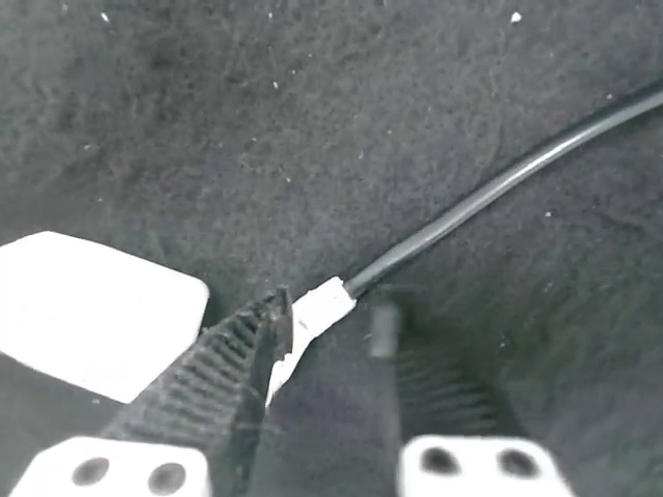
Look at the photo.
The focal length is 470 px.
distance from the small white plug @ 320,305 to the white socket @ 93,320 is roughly 6.2 centimeters
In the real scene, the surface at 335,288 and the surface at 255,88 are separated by 5.3 centimeters, point to point.
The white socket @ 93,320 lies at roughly 12.9 centimeters from the camera.
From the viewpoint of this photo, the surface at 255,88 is 10.8 centimeters away.
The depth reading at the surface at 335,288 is 12.2 centimeters.
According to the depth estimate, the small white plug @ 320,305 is 12.4 centimeters from the camera.
